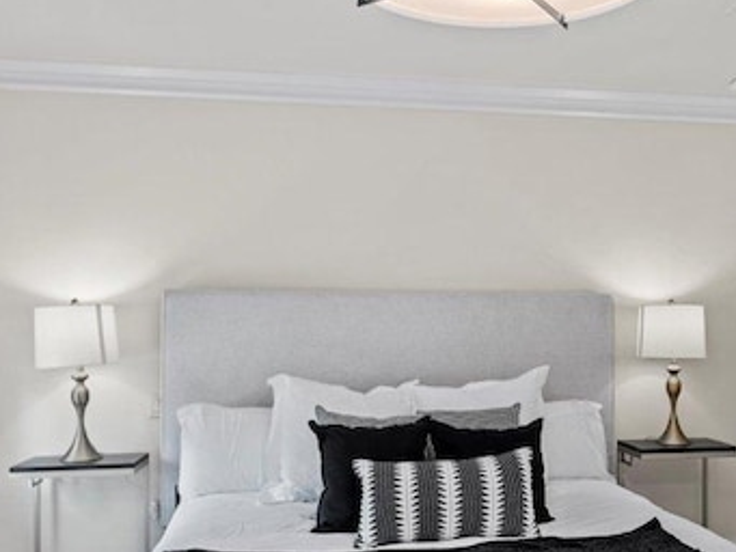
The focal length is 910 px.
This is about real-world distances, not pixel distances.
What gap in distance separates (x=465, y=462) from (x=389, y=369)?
123cm

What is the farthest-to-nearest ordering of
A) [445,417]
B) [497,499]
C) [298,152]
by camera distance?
[298,152] > [445,417] > [497,499]

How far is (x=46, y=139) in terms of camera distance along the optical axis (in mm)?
4649

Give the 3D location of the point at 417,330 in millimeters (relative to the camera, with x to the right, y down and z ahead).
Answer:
(252, 277, 4575)

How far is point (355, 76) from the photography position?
4597 millimetres

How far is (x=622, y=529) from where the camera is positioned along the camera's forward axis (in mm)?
3284

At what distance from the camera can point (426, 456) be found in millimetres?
3628

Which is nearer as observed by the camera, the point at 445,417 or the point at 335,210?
the point at 445,417

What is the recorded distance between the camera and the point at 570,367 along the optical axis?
4.63 m

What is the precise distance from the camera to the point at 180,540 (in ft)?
11.0

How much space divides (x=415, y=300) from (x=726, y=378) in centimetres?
180

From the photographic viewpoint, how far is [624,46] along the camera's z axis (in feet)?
13.1

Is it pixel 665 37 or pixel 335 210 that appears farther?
pixel 335 210

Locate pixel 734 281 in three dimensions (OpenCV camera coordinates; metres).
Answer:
(2.02, 0.03, 4.86)

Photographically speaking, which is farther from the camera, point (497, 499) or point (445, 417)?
point (445, 417)

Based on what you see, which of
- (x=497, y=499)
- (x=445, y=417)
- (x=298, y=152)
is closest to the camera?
(x=497, y=499)

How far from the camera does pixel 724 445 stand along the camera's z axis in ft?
14.6

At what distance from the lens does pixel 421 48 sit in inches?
163

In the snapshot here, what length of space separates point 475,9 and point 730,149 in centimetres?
326

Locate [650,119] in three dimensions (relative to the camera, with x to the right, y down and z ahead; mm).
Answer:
(1531, -849, 4864)

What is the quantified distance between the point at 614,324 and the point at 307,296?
1.62 meters

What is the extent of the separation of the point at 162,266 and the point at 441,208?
142 cm

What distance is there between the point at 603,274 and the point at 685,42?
1.37 metres
